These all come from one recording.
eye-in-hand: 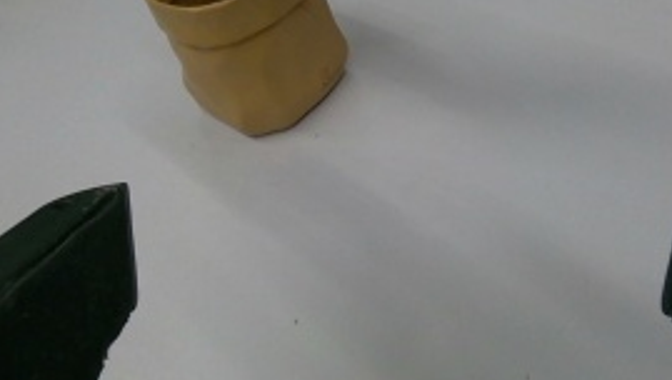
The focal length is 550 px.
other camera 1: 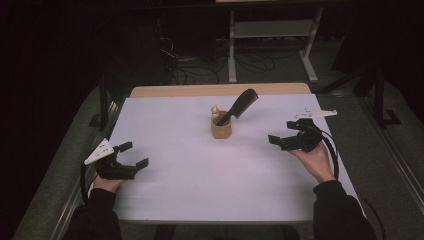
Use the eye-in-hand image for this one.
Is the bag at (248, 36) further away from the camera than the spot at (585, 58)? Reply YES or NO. NO
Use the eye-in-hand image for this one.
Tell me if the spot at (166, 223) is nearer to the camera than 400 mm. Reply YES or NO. YES
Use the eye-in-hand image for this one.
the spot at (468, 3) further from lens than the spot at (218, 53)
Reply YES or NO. YES
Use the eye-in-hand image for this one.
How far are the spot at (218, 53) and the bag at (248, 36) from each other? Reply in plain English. 15 mm or so.
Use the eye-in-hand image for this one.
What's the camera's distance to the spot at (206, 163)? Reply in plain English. Its depth is about 269 mm.
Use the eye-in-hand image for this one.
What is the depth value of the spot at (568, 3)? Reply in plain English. The camera is 297 mm from the spot at (568, 3).
